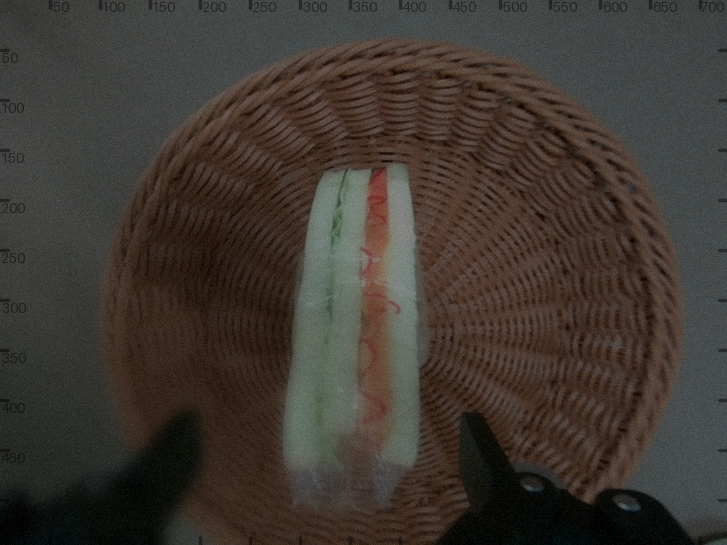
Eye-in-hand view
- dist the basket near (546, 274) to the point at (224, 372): 20.3 centimetres.
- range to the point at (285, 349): 26.7 centimetres.
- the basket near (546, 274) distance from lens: 25.8 centimetres.
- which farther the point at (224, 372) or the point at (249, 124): The point at (224, 372).
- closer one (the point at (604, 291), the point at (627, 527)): The point at (627, 527).
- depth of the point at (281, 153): 24.0 centimetres.
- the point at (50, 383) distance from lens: 28.2 centimetres.
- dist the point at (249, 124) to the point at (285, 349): 13.0 centimetres.
